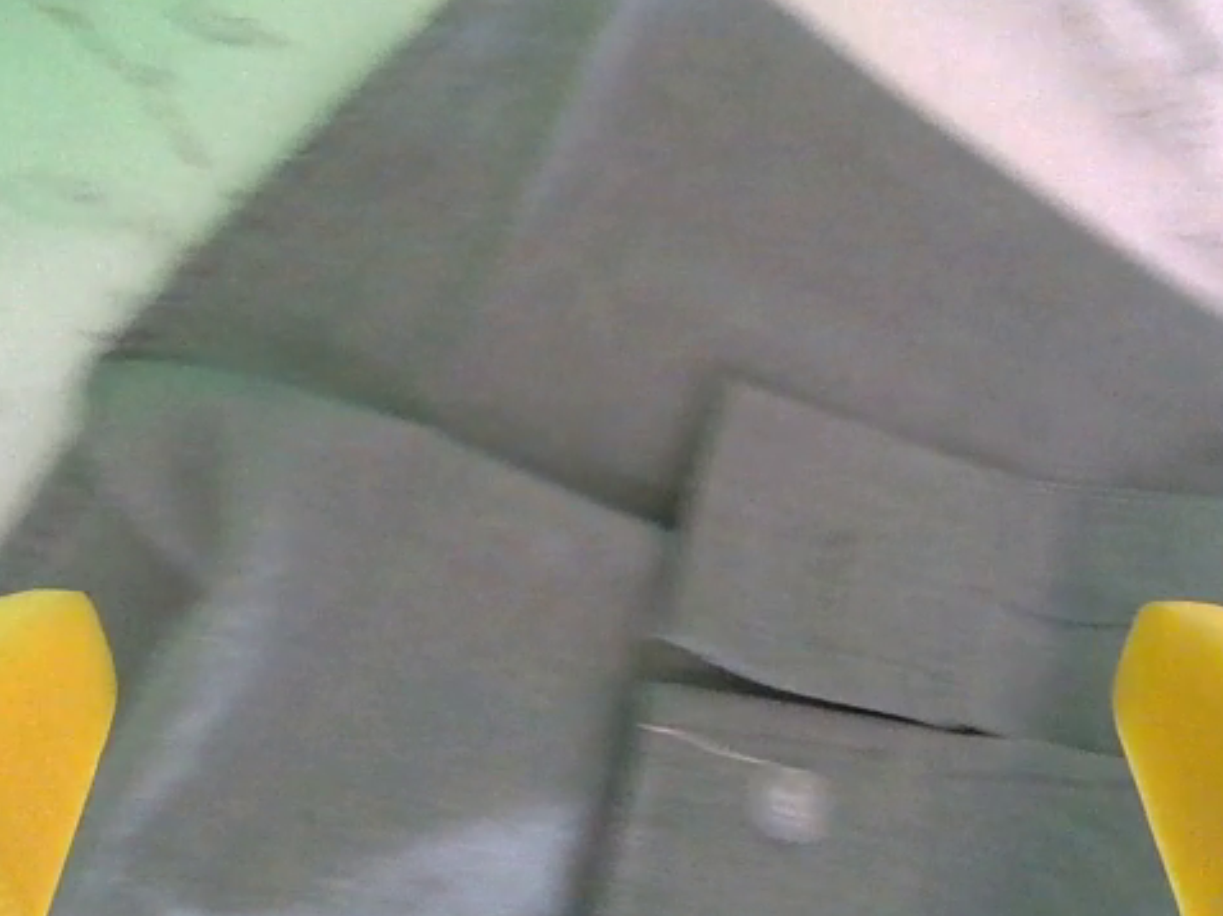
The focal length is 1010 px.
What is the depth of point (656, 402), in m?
0.18
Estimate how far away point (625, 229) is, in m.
0.18
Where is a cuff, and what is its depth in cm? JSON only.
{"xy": [863, 589], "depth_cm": 18.7}
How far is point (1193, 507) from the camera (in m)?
0.20
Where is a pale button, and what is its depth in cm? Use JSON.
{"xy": [786, 809], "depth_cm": 18.1}
